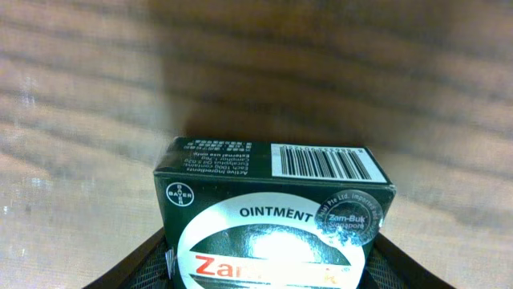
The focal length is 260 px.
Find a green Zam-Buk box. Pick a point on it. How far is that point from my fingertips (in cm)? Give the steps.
Where the fingertips would meet: at (256, 237), depth ≈ 9.5 cm
Green Zam-Buk box: at (275, 207), depth ≈ 6.6 cm
Forward = object depth − fingertip depth = 6.6 − 9.5 = -2.9 cm
Right of the fingertips ≈ 0.5 cm
Down from the fingertips ≈ -1.8 cm
Straight-line distance = √(forward² + right² + down²) = √((-2.9)² + 0.5² + (-1.8)²) = 3.4 cm
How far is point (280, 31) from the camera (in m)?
0.07
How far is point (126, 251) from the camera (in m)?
0.12
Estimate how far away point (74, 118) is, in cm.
8.9
